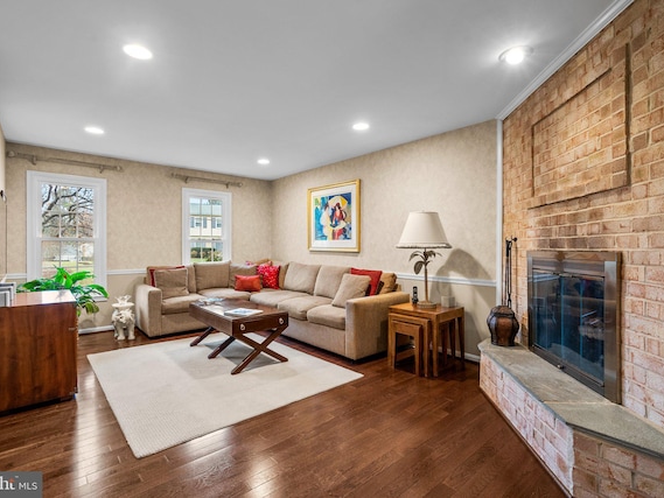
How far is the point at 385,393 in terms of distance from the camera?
9.53 feet

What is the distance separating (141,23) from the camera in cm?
203

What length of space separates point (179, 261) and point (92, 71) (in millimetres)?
3470

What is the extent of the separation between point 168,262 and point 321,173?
8.86 feet

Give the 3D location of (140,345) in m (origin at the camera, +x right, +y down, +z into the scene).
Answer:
(-2.23, 1.13, 4.25)

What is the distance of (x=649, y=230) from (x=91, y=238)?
5.68 m

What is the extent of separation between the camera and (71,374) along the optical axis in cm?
279

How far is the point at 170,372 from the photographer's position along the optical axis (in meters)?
3.36

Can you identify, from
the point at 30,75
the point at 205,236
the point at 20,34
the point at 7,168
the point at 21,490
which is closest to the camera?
the point at 21,490

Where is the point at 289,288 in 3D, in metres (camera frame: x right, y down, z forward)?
(-0.64, 0.60, 5.54)

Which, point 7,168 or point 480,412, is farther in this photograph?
point 7,168

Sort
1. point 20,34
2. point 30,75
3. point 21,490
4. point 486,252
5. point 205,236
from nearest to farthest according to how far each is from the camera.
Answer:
point 21,490, point 20,34, point 30,75, point 486,252, point 205,236

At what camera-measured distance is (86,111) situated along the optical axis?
333 centimetres

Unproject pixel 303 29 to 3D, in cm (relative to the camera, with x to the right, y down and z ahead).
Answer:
(-16, -126, 208)

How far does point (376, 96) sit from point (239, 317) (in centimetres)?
228

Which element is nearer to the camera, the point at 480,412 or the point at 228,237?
the point at 480,412

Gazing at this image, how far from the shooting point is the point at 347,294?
13.8ft

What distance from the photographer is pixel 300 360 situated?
145 inches

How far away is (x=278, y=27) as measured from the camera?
2.06 m

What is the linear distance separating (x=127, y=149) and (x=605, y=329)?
5.15 metres

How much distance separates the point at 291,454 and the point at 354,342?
63.0 inches

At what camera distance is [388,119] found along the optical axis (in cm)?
353

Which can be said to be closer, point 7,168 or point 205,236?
point 7,168
